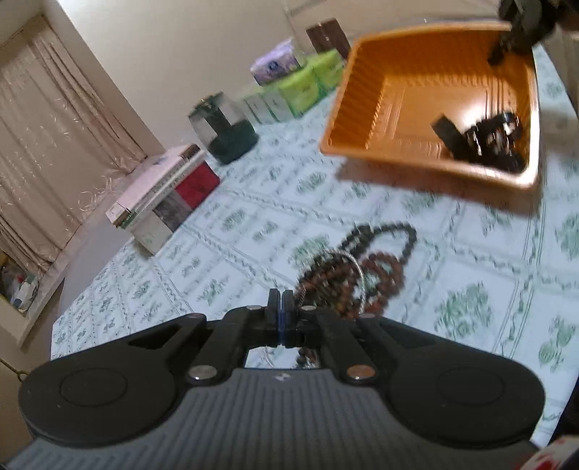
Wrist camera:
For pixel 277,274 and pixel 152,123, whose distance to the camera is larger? Pixel 152,123
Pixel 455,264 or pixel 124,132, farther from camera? Pixel 124,132
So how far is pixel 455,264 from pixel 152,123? 136.7 centimetres
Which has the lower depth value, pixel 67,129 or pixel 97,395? Pixel 97,395
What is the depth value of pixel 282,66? 59.6 centimetres
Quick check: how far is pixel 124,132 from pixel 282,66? 150.1 centimetres
